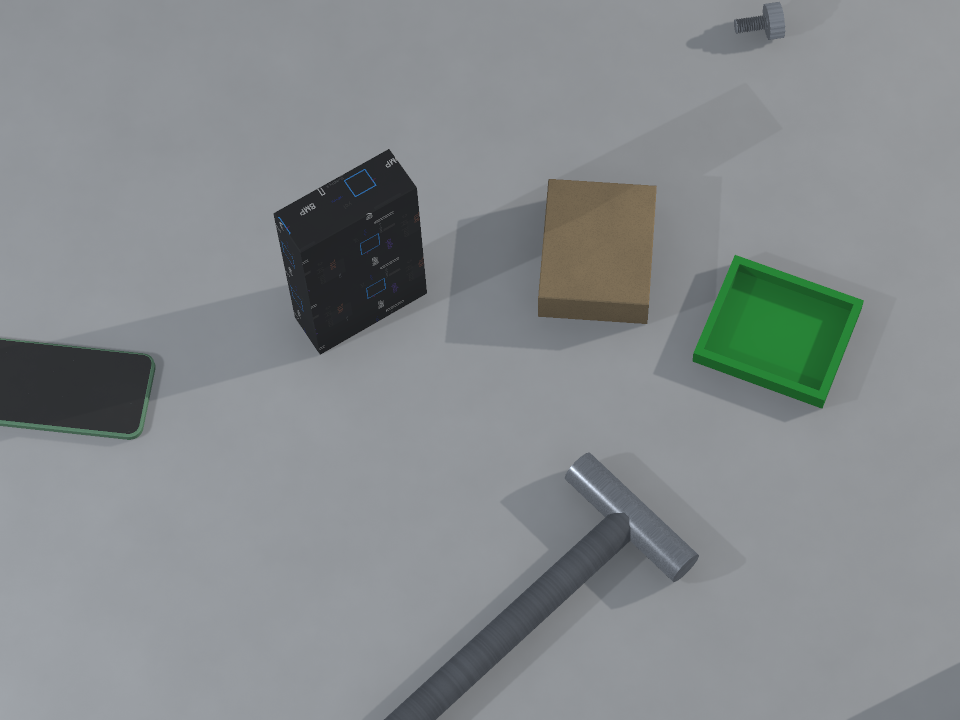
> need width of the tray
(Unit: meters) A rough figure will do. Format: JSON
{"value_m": 0.1}
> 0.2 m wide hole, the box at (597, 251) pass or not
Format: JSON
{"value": true}
